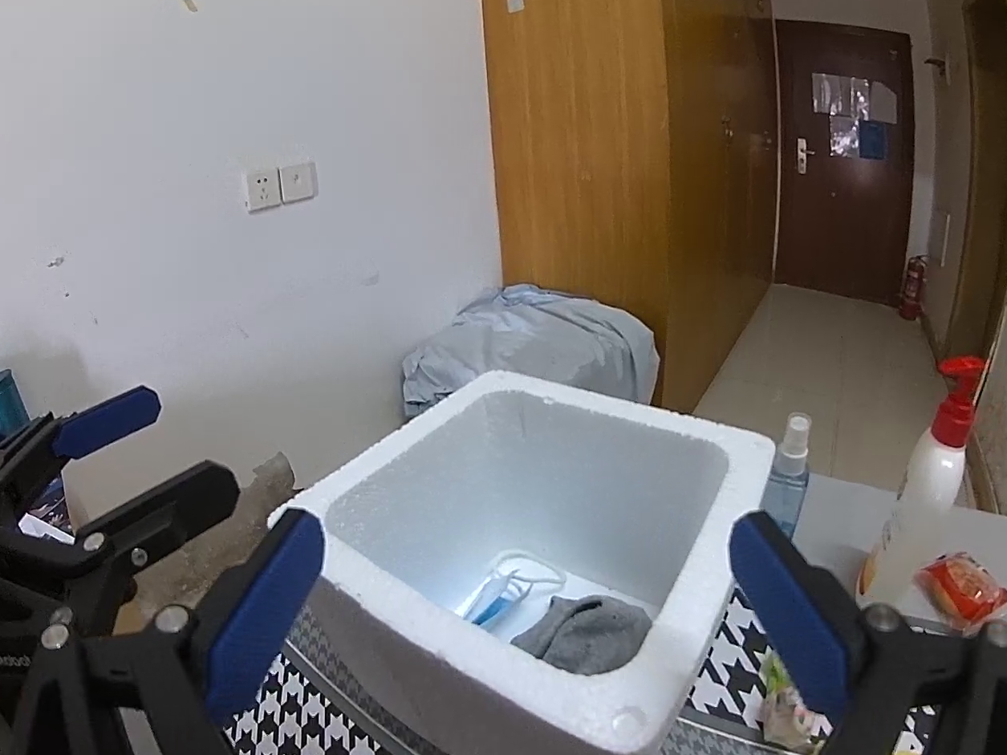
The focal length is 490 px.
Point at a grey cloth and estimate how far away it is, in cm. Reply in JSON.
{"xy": [531, 330], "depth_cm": 139.3}
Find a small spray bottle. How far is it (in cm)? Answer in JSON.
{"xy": [785, 490], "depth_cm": 30.3}
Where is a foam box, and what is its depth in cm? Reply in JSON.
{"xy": [625, 493], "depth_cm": 26.9}
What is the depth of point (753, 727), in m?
0.21
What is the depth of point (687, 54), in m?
1.17
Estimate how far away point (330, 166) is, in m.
1.03
